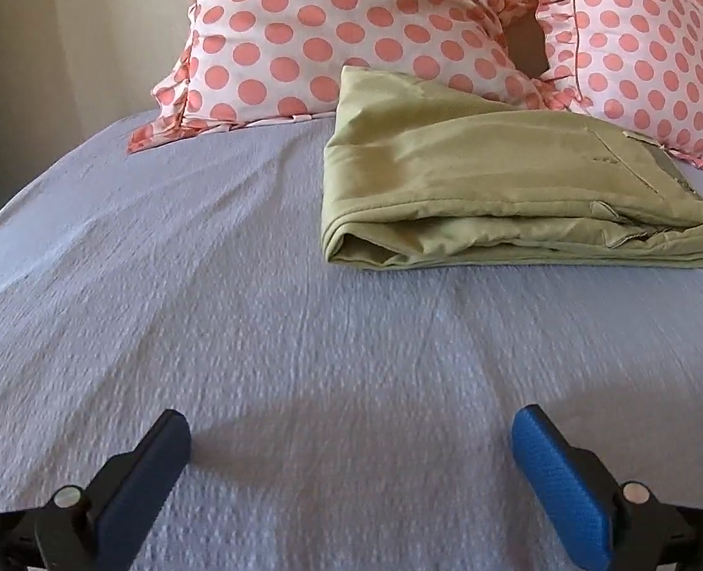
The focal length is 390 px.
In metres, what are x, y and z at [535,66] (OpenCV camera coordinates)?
(0.276, -0.338, 0.471)

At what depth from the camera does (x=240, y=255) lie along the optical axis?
0.188 metres

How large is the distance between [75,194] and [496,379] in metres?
0.352

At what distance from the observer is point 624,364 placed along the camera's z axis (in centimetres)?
13.1

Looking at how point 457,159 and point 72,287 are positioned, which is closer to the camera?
point 72,287

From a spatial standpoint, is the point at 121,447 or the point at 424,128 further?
the point at 424,128

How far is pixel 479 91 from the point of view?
375 mm

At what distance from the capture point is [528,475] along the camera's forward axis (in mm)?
94

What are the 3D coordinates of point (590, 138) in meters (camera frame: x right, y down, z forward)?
(0.219, -0.139, 0.289)

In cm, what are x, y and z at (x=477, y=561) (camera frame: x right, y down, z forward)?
(3.5, 7.5, 8.2)

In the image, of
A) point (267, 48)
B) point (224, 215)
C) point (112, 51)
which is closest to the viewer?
point (224, 215)

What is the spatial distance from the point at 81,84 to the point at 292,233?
0.619 meters

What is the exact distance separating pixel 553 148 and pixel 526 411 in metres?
0.247

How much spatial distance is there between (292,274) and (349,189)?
2.08 inches

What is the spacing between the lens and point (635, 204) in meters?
0.165

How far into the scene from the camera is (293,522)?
93 mm

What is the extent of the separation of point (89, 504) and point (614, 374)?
17.9cm

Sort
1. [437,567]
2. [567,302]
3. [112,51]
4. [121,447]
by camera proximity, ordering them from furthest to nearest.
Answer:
[112,51] → [567,302] → [121,447] → [437,567]

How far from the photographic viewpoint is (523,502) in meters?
0.094

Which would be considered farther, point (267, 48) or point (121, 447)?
point (267, 48)

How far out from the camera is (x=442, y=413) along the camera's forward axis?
0.395ft

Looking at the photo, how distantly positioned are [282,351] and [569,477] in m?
0.106

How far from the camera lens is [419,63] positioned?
358mm
